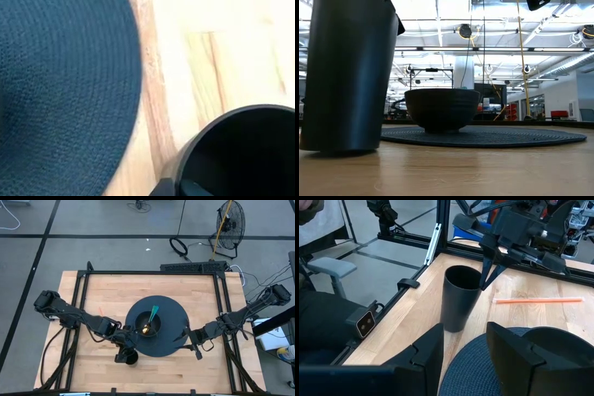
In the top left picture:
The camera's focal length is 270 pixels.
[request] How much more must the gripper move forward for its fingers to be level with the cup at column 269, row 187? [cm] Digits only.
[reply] 4
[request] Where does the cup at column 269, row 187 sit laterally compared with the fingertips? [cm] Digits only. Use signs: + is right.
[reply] 6
